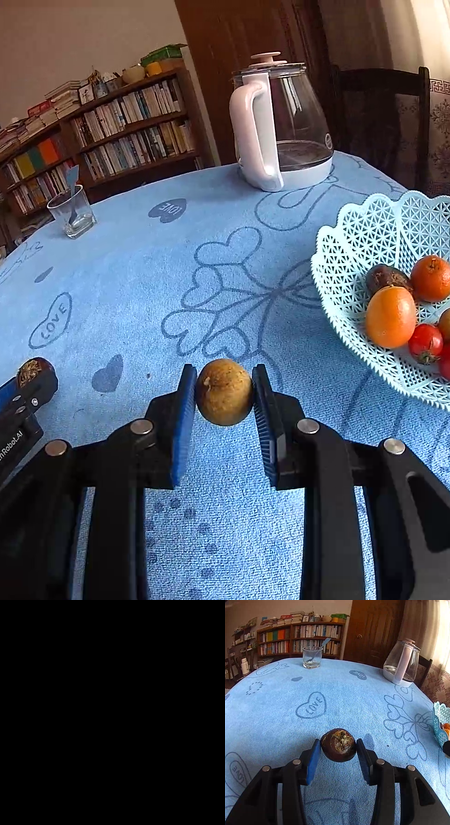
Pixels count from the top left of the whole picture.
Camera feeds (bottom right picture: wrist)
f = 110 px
Looking at this photo, what's the depth of point <328, 748> (cm)? Digits only.

10.9

depth of the dark brown round fruit located at <338, 745>
(Unit: cm) Digits only.

10.8

Which has the lower depth value, point <407, 643> or point <267, 705>?

point <267, 705>

I want to know how far the spoon located at <325, 642> is from point <267, 705>. (Unit: cm) Digits only.

26.5

What is the direct line distance between point <317, 785> and the dark brown round fruit located at <338, 745> (cm)? Digits only.

6.1

How far back from the lens is the spoon located at <325, 642> (cm)? Digits only.

29.8

